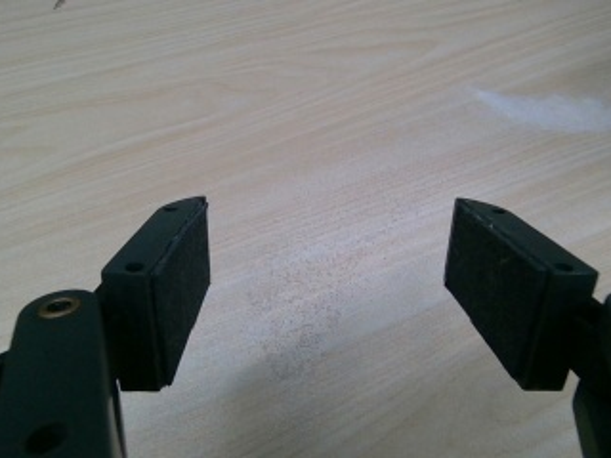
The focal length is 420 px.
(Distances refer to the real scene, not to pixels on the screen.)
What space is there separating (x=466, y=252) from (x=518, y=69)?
0.16 m

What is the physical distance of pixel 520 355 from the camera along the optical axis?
8.0 centimetres

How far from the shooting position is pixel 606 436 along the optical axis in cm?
6.3

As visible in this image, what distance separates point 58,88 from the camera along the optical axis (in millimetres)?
211

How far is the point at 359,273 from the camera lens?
0.14 m

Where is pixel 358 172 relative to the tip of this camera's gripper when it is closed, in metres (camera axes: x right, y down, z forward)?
(0.012, -0.025, 0.060)

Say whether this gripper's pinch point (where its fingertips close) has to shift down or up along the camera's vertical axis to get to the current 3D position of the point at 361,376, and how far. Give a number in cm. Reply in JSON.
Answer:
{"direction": "down", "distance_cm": 4.2}

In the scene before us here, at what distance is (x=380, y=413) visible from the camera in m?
0.12

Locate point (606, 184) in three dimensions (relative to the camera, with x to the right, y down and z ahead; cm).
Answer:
(12.0, -1.8, 16.5)

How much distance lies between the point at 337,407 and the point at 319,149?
0.345ft

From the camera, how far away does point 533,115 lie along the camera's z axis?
0.625 ft

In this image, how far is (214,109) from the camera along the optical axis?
19.8 centimetres

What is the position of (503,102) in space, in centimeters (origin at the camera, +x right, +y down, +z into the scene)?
(9.4, -6.0, 19.6)

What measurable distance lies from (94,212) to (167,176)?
3.2 cm

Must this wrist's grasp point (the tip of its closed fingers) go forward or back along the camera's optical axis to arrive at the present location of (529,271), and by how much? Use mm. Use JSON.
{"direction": "back", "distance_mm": 36}

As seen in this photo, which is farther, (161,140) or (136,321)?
(161,140)

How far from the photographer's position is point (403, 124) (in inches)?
7.42

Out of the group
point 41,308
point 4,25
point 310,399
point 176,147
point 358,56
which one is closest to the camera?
point 41,308

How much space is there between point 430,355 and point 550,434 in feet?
0.12

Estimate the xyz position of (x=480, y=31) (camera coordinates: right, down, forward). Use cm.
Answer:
(9.9, -11.2, 23.3)

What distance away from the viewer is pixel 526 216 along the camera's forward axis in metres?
0.16

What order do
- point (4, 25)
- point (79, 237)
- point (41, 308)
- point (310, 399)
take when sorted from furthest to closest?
point (4, 25)
point (79, 237)
point (310, 399)
point (41, 308)

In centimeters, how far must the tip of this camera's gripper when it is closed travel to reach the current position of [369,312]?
3.6

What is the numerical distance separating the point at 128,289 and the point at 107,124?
0.15 m

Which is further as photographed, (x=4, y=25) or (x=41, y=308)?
(x=4, y=25)

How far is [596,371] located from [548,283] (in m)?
0.02
